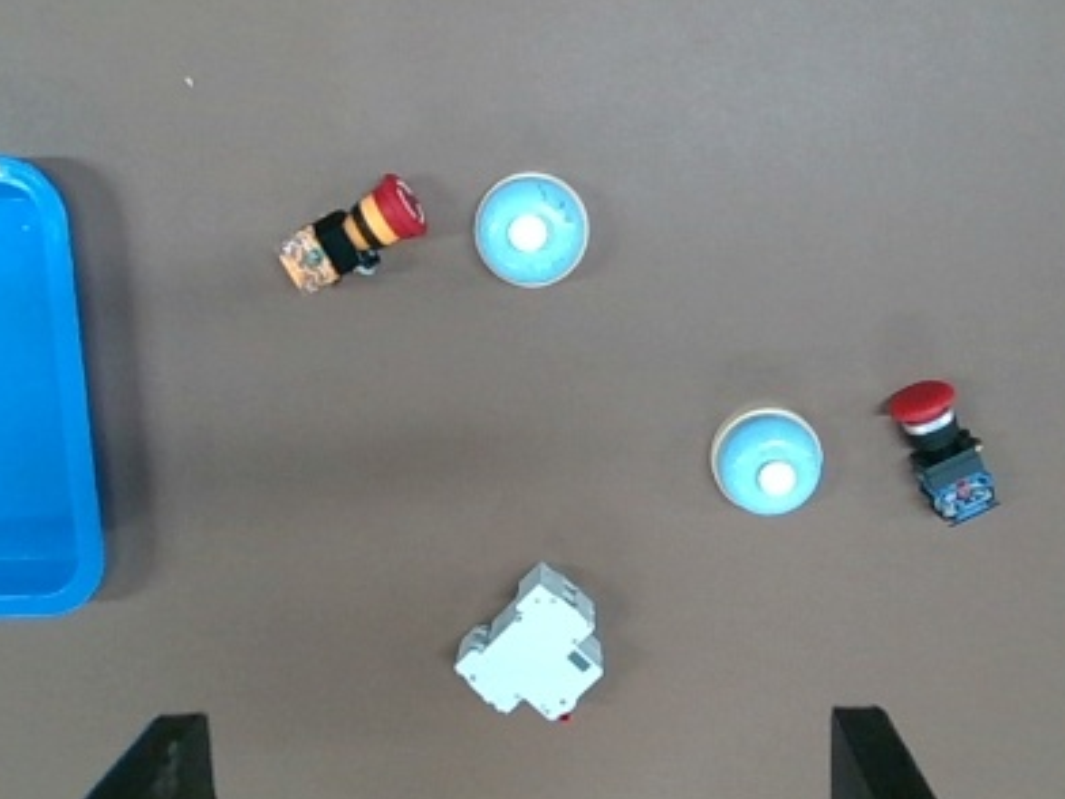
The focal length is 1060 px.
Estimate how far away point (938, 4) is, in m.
0.574
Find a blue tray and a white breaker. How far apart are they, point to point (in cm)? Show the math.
Blue tray: at (71, 400), depth ≈ 57.9 cm
White breaker: at (533, 645), depth ≈ 60.6 cm
Gap in the image plane ≈ 29.1 cm
Depth gap = 60.6 − 57.9 = 2.7 cm
Straight-line distance = √(gap in the image plane² + depth gap²) = √(29.1² + 2.7²) = 29.2 cm
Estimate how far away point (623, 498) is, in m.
0.627
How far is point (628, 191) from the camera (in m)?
0.592
